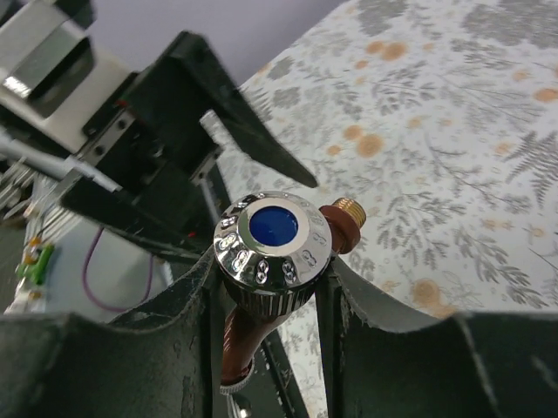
1. Taking depth into account, what's the distance between the point at x=507, y=259 and the point at x=479, y=387?
[A] 3.2 inches
[B] 14.7 inches
[C] 6.8 inches
[D] 1.5 inches
B
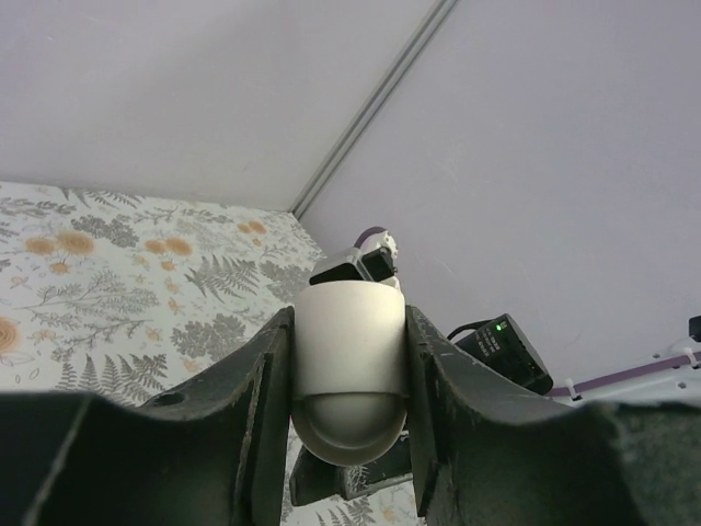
2. Taking depth into account, what's the distance between the point at x=454, y=302 and the point at x=627, y=49?
[A] 34.9 inches
[B] 20.7 inches
B
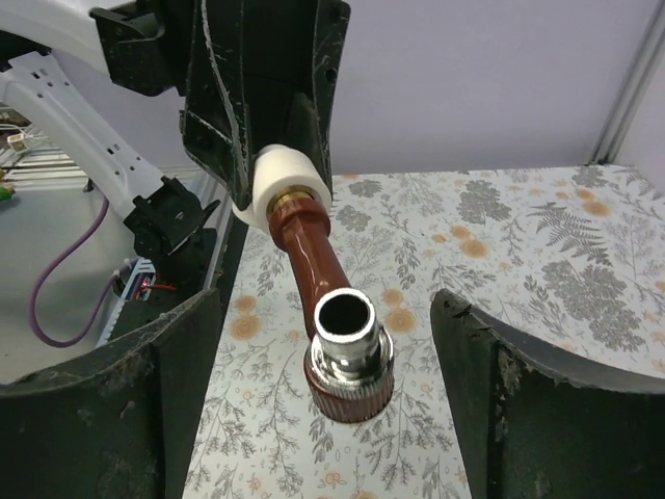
3. Taking depth into account, what's the distance between the point at x=113, y=45 and the point at x=309, y=22?
[A] 3.4 inches
[B] 1.6 inches
[C] 15.6 inches
[D] 7.3 inches
D
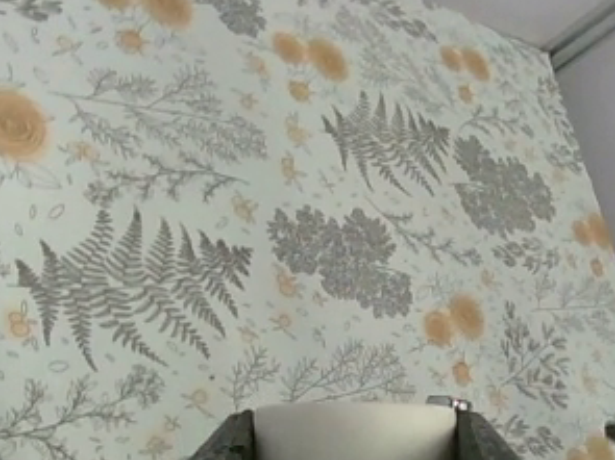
4. Taking depth into account, what's the distance between the point at x=524, y=342 and the point at x=417, y=63?
[A] 10.9 inches
[B] 18.4 inches
[C] 3.9 inches
[D] 6.5 inches
A
